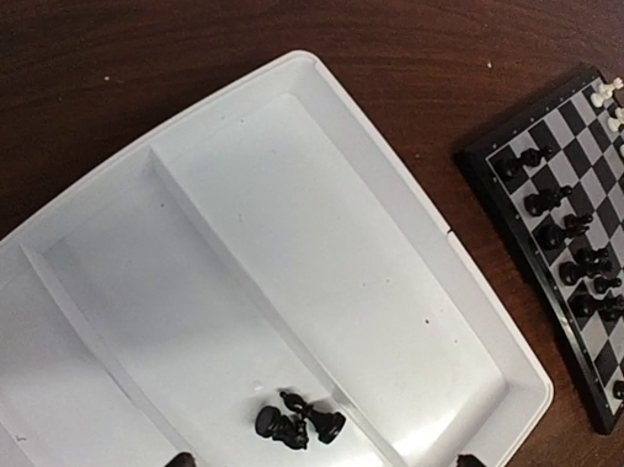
depth at pixel column 547, row 466 ... 25.9 centimeters
pixel column 319, row 384 distance to camera ... 22.1 centimeters
pixel column 521, row 84 depth value ... 34.0 centimeters
